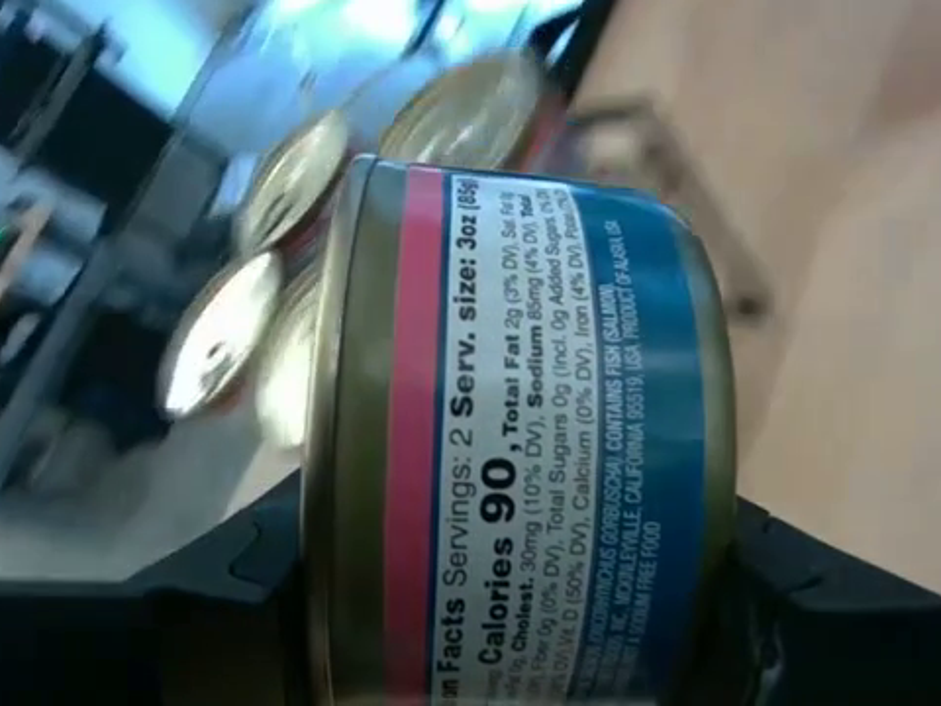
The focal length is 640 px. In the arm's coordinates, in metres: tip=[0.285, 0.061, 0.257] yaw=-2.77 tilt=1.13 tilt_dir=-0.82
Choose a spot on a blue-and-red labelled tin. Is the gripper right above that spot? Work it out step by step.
Blue-and-red labelled tin: pixel (518, 432)
Going straight down, the gripper lands at: (818, 691)
Gap right in the image ≈ 0.027 m, ignoring height (the point only appears left of the landing spot because of the viewpoint)
Gap up in the image ≈ -0.017 m, ignoring height (the point only appears above the landing spot because of the viewpoint)
Image right, in the arm's axes = (cos(yaw), sin(yaw)) = (cos(-2.77), sin(-2.77)) = (-0.932, -0.363)
Image up, in the arm's axes = (-sin(yaw), cos(yaw)) = (0.363, -0.932)
Move = gap right · image right + gap up · image up = 0.027 · (-0.932, -0.363) + (-0.017) · (0.363, -0.932) = (-0.031, 0.006) m
Target = tip + move = (0.285, 0.061) + (-0.031, 0.006) = (0.254, 0.067) m
Length of the move = √((-0.031)² + 0.006²) = 0.032 m
Lined up (within 0.02 m)? 0.032 ≥ 0.02, so no
